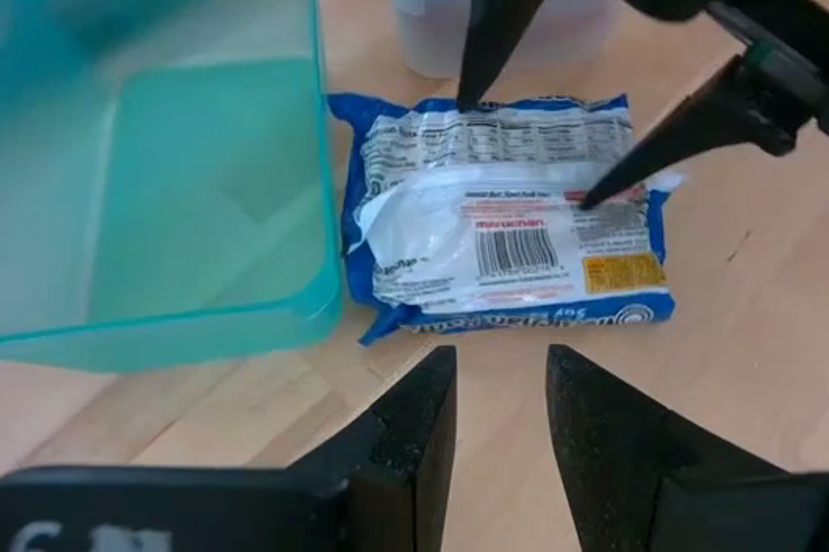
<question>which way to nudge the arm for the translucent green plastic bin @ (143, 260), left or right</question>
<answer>left</answer>
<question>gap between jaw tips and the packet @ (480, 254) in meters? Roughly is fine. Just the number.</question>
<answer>0.10</answer>
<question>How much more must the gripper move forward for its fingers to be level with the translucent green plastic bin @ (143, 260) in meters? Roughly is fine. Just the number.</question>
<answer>0.12</answer>
